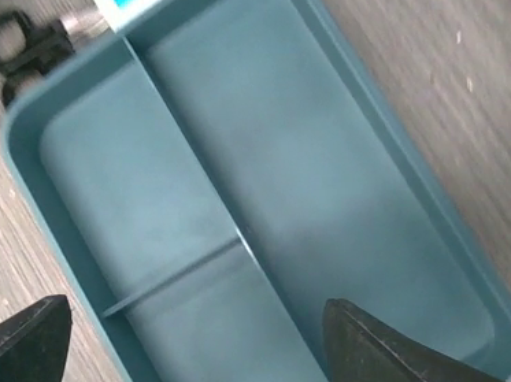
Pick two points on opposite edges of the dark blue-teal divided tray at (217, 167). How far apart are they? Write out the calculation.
Real size: about 15.4 cm
Edge pixels: (94, 321), (413, 145)
Apparent size = sqrt((413 - 94)^2 + (321 - 145)^2) = 364 px
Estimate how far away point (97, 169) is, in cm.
27.1
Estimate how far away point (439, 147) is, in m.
0.236
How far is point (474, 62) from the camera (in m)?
0.232
